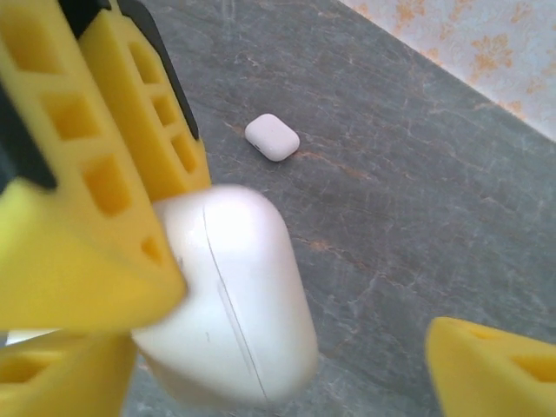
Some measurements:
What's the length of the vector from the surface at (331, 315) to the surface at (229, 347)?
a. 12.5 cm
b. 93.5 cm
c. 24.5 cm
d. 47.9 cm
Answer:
c
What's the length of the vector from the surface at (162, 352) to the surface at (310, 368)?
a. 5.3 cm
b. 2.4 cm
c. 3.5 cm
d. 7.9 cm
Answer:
c
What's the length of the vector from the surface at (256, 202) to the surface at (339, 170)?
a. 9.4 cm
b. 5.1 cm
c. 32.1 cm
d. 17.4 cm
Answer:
c
